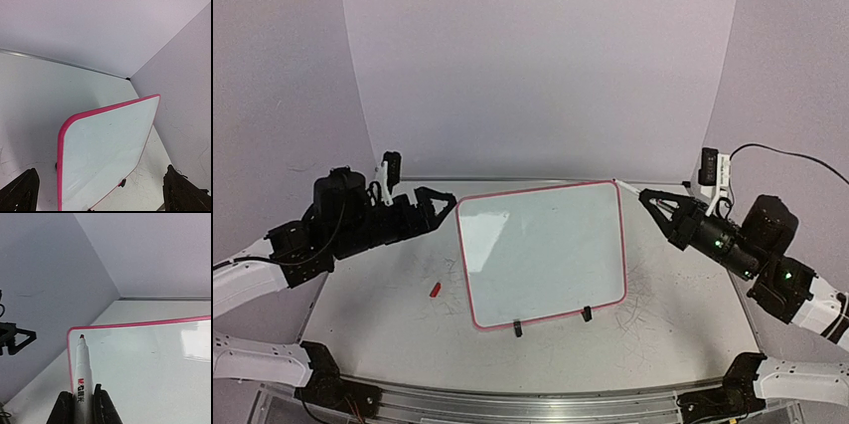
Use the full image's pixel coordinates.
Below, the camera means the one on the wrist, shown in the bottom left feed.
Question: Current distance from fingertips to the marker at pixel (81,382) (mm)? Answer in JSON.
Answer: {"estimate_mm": 10}

